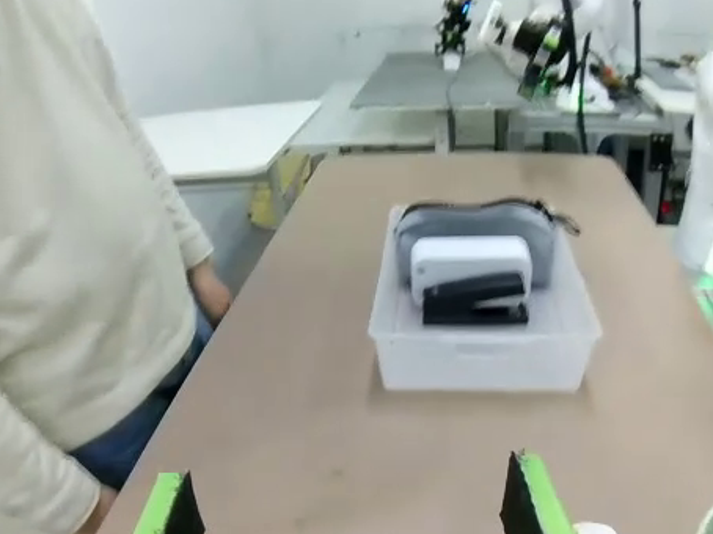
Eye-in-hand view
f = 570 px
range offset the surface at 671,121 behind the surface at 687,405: 131 cm
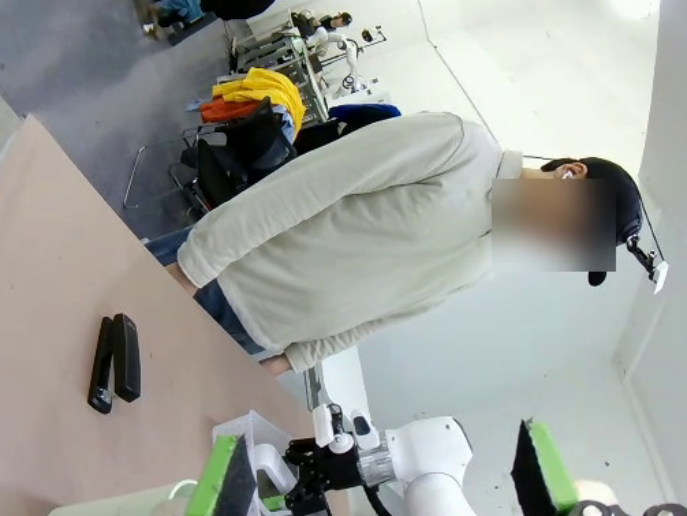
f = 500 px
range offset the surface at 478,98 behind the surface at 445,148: 269 cm
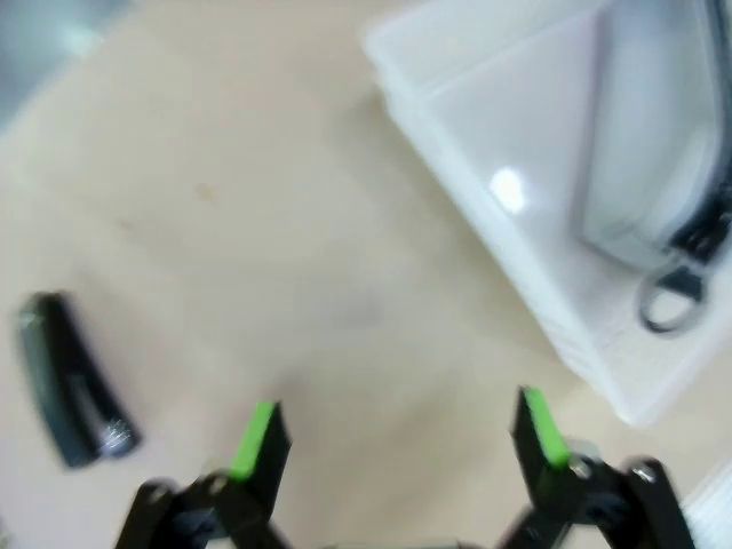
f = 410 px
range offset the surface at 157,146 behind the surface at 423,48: 6 cm
